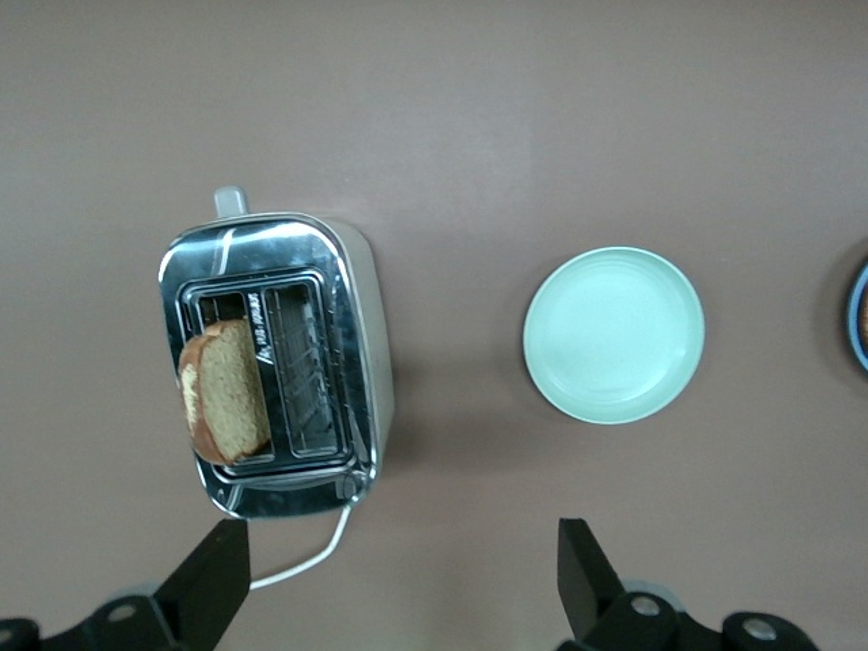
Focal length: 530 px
> Which half of the photo should I crop off to keep the plate located at x=616, y=322, right or left?
left
> If the camera pans steadily, which direction, left or right, keeps the slice located at x=221, y=385 in view the longest?
left
